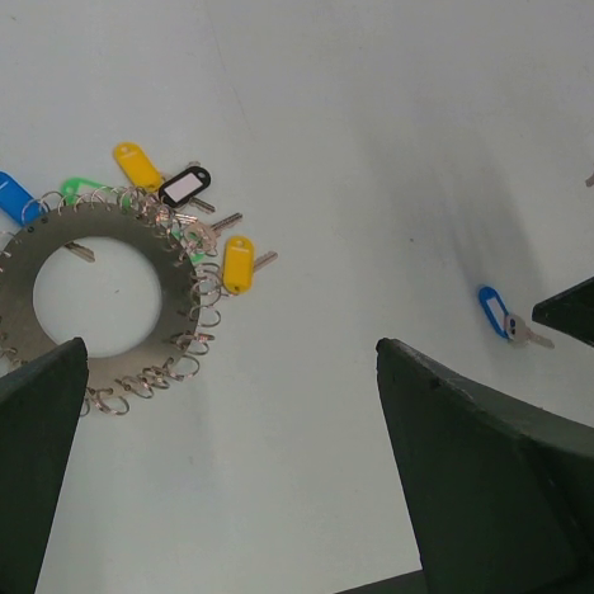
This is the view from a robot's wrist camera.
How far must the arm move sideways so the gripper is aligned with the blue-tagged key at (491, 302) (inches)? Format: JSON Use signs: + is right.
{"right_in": 8.9}
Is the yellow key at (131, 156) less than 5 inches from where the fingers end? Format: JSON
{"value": false}
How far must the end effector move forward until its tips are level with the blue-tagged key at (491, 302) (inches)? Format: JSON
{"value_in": 7.3}
